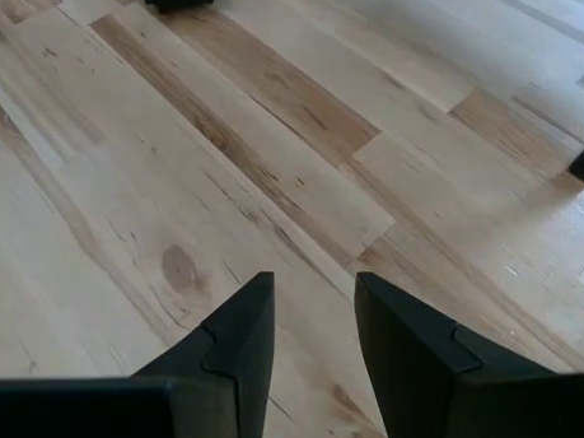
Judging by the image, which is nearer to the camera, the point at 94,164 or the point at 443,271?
the point at 443,271

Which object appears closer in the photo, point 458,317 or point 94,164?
point 458,317

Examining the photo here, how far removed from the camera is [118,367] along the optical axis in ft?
0.642

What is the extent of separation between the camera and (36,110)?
10.80 inches

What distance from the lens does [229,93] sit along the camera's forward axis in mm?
284

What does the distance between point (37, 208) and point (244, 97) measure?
0.148m

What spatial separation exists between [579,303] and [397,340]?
19.0cm

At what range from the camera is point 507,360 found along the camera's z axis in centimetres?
6.2

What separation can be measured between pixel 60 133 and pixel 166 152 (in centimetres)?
7.4

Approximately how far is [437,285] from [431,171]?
0.074 metres

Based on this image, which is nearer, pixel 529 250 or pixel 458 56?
pixel 529 250

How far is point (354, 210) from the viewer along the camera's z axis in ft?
0.788

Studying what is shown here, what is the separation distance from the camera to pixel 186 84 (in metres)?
0.288

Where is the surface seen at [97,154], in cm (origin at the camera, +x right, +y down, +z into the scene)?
(-12.4, -4.1, 25.7)

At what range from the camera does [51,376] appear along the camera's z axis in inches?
7.61

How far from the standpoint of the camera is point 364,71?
296 mm

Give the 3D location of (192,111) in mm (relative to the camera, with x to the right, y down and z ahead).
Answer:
(-67, -73, 276)

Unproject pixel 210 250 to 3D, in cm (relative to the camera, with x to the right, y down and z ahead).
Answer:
(-4.5, 1.7, 22.7)

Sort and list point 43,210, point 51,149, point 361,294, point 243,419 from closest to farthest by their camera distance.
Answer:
point 243,419 → point 361,294 → point 43,210 → point 51,149

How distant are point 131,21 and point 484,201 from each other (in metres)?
0.292

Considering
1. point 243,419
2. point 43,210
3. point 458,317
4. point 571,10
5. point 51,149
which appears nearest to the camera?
point 243,419

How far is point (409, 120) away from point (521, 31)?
0.446 feet

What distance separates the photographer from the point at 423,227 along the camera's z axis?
23.6 centimetres
